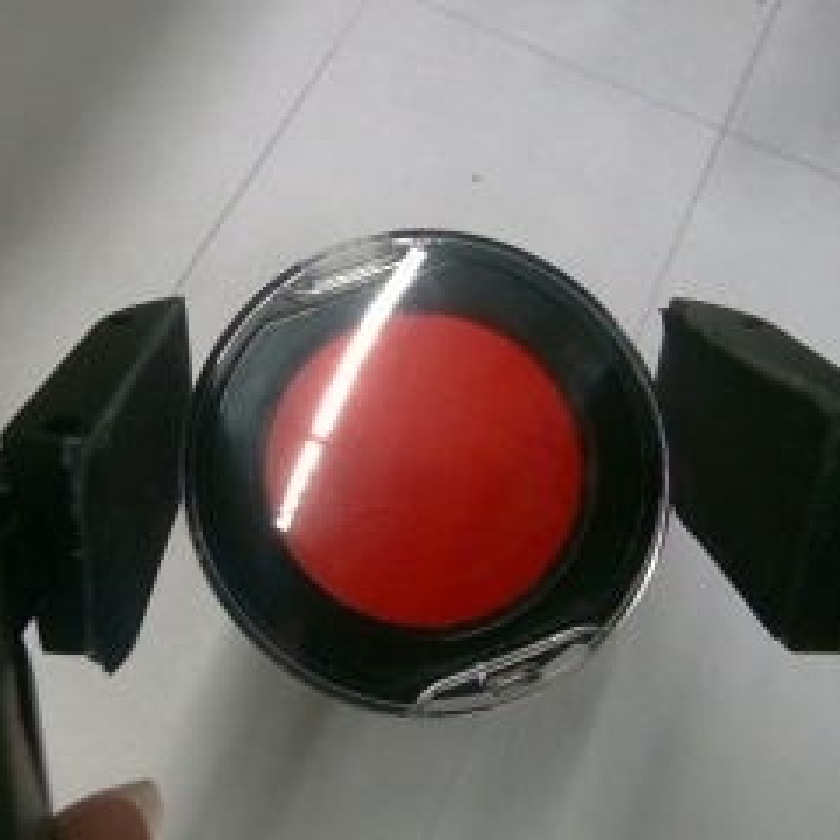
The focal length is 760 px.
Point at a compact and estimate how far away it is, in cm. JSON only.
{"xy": [428, 463], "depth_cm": 8.9}
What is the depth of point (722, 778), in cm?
13.7
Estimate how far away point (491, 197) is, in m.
0.17
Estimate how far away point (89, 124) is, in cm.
17.5
